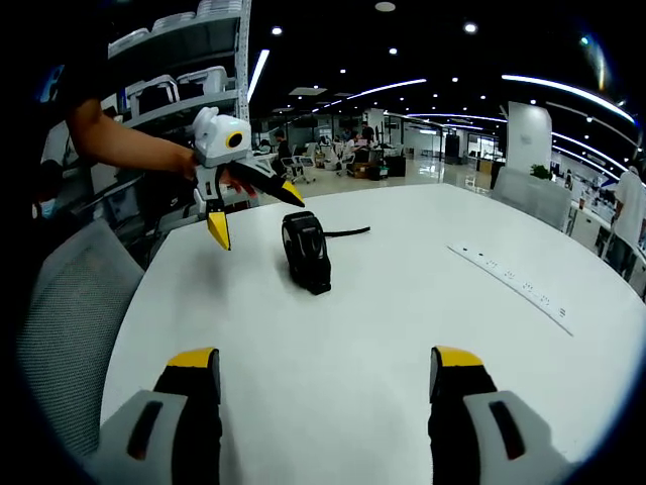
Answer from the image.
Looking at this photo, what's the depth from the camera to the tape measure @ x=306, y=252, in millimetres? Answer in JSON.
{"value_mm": 256}

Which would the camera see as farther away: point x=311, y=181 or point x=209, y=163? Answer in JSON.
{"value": "point x=311, y=181"}

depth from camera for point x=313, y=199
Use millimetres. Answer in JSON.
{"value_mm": 642}

